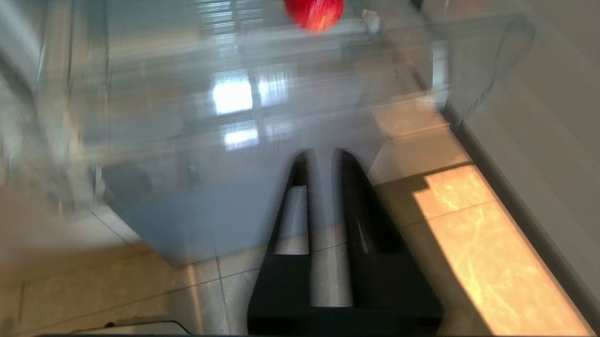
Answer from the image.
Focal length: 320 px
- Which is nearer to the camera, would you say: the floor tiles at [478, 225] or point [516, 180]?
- point [516, 180]
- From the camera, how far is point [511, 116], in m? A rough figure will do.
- roughly 0.36 m
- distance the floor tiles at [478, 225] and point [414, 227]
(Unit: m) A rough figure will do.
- roughly 0.27 m
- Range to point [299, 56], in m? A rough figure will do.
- roughly 0.54 m
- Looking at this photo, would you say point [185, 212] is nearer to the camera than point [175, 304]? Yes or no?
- yes
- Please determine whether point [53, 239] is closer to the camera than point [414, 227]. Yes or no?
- yes
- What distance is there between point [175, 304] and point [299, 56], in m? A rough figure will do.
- roughly 0.92 m
